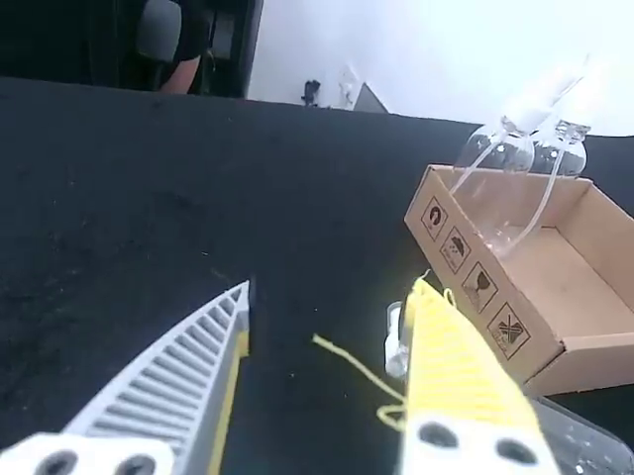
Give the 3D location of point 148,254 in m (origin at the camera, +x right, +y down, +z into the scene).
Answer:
(-0.097, 0.015, 0.282)

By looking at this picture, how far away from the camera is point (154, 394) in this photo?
0.08 metres

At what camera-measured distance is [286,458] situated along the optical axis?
0.676 feet

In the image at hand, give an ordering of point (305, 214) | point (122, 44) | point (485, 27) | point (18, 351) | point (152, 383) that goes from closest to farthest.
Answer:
point (152, 383)
point (18, 351)
point (305, 214)
point (122, 44)
point (485, 27)

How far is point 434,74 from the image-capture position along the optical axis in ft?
3.70

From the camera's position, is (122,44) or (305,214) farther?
(122,44)

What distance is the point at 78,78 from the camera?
693mm

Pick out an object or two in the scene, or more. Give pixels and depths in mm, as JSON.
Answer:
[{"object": "box", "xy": [475, 287], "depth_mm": 275}]

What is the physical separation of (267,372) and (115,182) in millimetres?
186

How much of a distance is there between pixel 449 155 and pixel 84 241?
0.37 meters

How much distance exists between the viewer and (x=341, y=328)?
10.66 inches

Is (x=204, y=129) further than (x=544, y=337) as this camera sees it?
Yes

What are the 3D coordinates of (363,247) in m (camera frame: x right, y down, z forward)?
(0.044, 0.012, 0.333)

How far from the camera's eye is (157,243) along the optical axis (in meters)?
0.29

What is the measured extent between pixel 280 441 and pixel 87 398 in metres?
0.09

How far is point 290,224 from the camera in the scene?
1.102 ft

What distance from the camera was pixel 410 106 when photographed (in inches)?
48.31

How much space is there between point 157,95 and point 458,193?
30.1 centimetres
